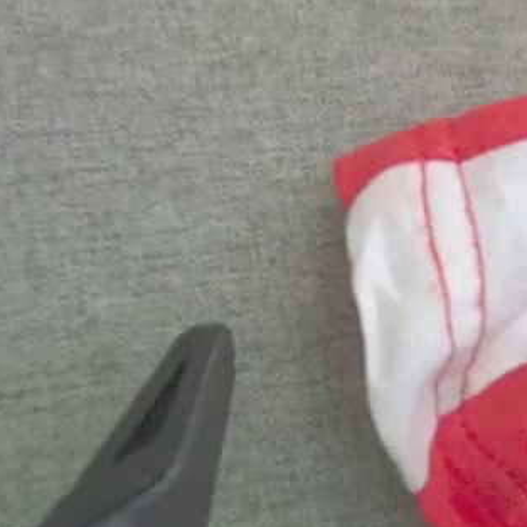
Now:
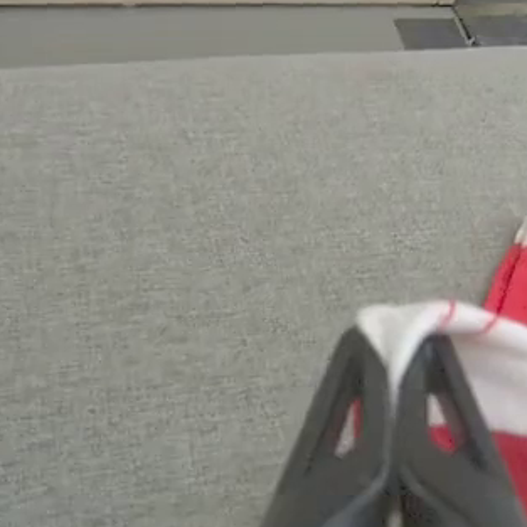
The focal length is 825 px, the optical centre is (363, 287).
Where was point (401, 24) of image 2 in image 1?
out of view
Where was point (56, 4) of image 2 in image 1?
out of view
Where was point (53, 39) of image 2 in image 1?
out of view
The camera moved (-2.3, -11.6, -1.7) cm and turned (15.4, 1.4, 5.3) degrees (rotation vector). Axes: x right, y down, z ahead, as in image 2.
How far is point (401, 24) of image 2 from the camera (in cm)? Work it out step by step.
Same point in image 1: out of view, so can't triangulate
Estimated depth ≈ 86.8 cm
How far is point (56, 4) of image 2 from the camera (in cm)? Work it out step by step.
Same point in image 1: out of view, so can't triangulate
Estimated depth ≈ 76.6 cm
